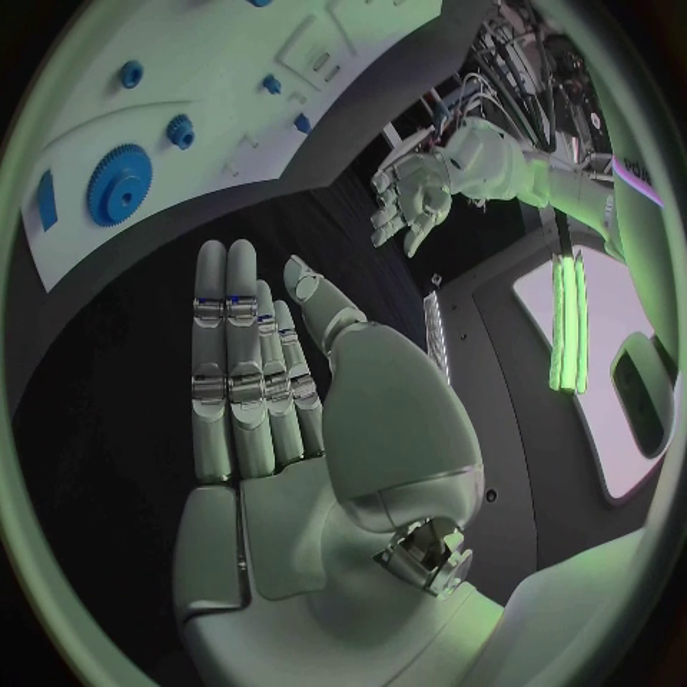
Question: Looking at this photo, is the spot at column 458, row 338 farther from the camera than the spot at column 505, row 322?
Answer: Yes

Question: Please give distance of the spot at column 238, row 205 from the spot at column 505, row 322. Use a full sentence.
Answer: The spot at column 238, row 205 and the spot at column 505, row 322 are 2.3 m apart.

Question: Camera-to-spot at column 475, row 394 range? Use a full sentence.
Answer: The spot at column 475, row 394 has a depth from the camera of 1.4 m.

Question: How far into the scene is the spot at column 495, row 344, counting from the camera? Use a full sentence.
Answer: From the viewpoint of this photo, the spot at column 495, row 344 is 1.5 m away.

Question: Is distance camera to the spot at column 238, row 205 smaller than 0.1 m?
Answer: No

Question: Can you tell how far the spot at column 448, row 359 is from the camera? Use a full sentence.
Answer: From the lens, the spot at column 448, row 359 is about 1.9 m away.

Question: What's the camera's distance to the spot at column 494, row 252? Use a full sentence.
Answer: The depth of the spot at column 494, row 252 is 2.2 m.

